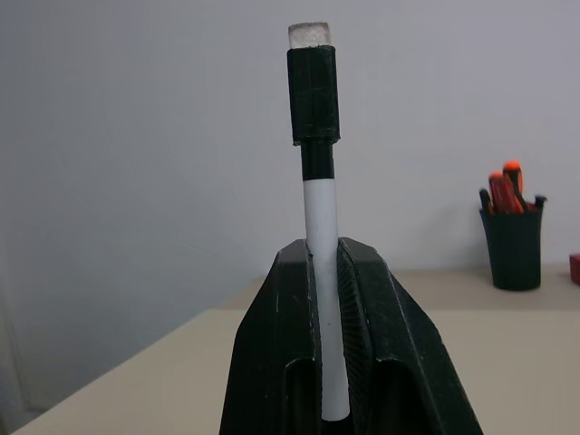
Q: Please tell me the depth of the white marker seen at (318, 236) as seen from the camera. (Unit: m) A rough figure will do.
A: ~0.09 meters
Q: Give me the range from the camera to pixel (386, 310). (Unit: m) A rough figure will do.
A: ~0.06 meters
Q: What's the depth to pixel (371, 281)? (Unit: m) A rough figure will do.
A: ~0.07 meters
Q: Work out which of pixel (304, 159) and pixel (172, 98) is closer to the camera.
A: pixel (304, 159)
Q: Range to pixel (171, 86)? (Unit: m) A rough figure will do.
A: ~0.77 meters
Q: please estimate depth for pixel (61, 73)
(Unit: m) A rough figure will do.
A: ~0.82 meters
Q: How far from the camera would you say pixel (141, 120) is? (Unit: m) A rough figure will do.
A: ~0.79 meters
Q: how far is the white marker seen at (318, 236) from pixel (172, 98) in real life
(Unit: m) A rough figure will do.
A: ~0.77 meters
